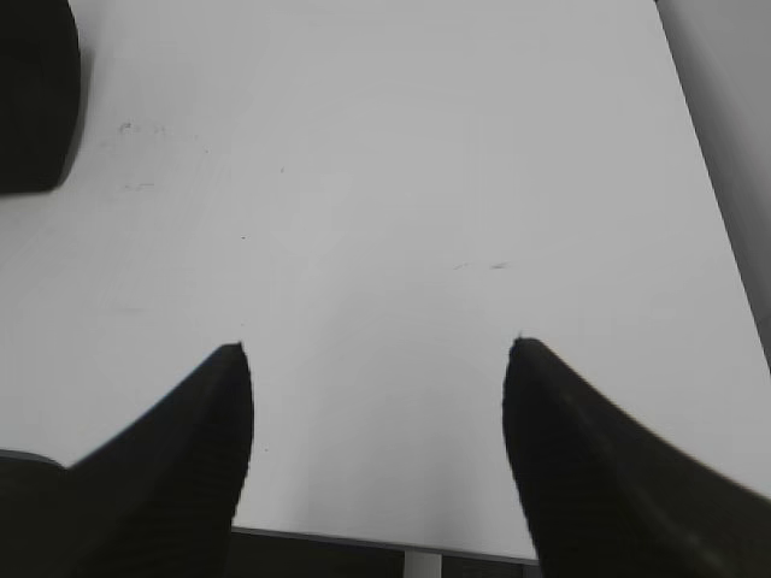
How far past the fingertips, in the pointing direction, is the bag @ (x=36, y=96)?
Something like 24.6 cm.
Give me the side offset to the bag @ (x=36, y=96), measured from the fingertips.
About 18.7 cm left, I think.
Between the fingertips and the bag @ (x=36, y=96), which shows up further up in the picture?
In the picture, the bag @ (x=36, y=96) appears further up.
